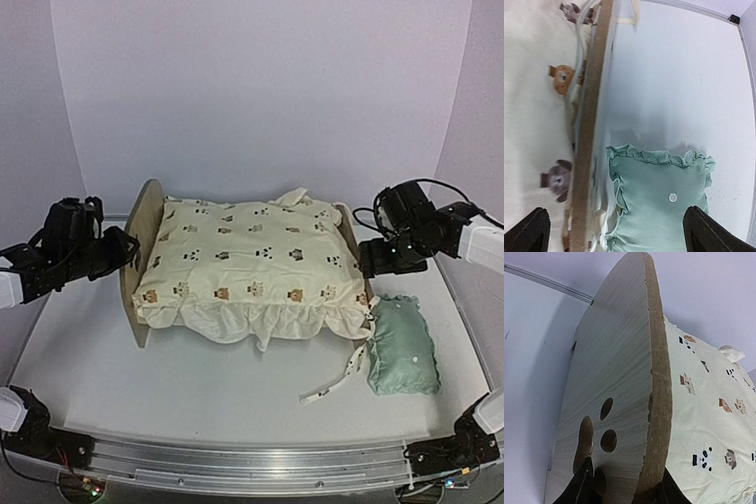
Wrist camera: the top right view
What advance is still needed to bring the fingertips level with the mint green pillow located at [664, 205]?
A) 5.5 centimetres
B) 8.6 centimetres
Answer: B
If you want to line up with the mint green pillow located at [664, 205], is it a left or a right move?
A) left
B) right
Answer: B
